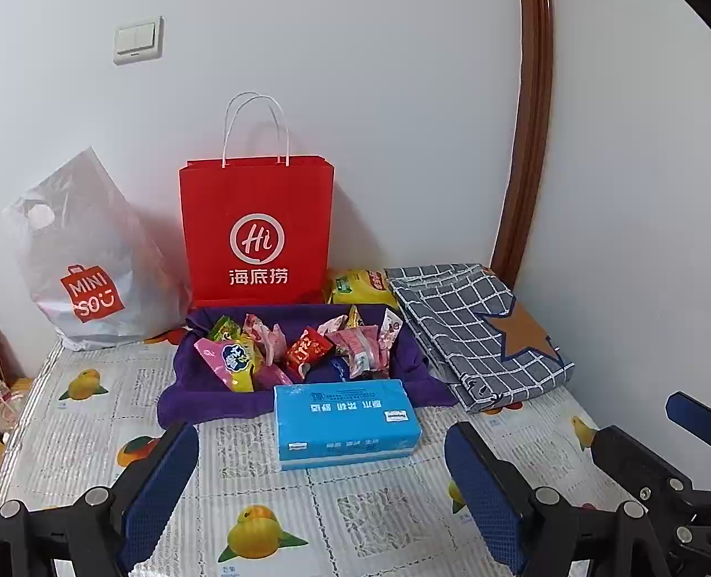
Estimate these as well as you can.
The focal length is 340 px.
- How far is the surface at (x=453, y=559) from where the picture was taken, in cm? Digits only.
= 25.2
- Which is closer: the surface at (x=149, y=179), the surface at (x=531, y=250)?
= surface at (x=149, y=179)
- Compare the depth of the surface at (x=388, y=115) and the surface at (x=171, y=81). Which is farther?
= surface at (x=388, y=115)
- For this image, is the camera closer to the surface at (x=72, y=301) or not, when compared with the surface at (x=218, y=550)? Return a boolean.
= false
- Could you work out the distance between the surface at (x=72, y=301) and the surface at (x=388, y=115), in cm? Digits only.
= 64.2
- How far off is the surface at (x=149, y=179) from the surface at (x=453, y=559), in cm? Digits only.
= 70.9
